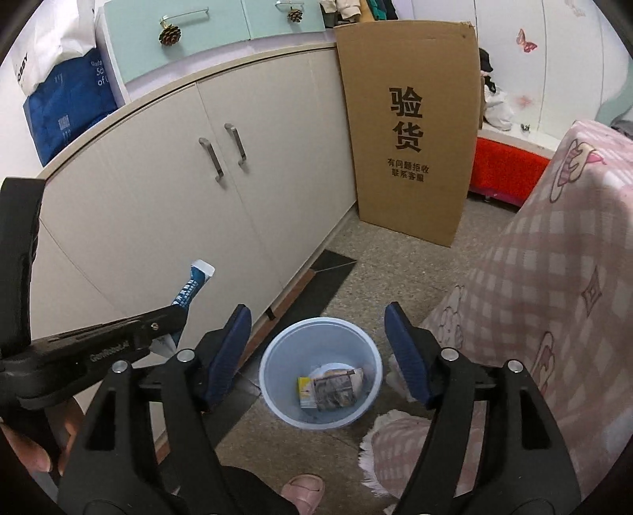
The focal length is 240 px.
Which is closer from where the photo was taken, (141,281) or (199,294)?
(141,281)

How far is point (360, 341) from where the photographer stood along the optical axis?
1.595ft

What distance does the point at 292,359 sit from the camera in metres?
0.554

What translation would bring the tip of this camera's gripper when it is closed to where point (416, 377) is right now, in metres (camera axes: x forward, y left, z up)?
(-0.058, -0.033, -0.010)

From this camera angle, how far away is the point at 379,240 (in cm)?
99.2

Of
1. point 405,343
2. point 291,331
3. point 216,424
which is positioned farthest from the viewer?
point 216,424

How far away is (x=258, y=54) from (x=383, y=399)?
3.082 ft

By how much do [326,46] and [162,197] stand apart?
0.655 m

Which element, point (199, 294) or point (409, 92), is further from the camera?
point (409, 92)

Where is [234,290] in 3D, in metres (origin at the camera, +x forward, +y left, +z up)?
(0.617, 0.223, -0.126)

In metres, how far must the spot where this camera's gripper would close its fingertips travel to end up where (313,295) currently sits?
0.750

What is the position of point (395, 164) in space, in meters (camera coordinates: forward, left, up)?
(0.799, -0.271, 0.277)

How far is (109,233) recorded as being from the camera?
0.307m

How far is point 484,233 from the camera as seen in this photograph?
90.0 centimetres

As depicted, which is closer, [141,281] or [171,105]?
[171,105]

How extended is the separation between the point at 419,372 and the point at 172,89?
1.645ft

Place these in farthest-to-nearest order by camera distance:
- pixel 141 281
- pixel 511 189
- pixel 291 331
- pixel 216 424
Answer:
pixel 511 189
pixel 216 424
pixel 291 331
pixel 141 281

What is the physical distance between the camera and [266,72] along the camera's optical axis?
467 millimetres

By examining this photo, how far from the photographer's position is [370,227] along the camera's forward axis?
3.463 ft

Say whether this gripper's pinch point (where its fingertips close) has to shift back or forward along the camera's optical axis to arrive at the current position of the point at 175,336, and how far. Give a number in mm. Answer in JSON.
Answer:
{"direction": "forward", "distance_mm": 21}

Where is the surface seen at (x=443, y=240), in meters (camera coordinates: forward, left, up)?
(0.885, -0.502, 0.012)

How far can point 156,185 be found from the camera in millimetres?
365

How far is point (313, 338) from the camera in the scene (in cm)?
54.8

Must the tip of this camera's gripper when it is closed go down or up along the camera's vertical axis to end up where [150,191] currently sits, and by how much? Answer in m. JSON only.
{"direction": "up", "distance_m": 0.131}

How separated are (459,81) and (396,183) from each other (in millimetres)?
445

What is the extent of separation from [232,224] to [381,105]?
57.2cm

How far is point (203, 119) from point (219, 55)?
0.769ft
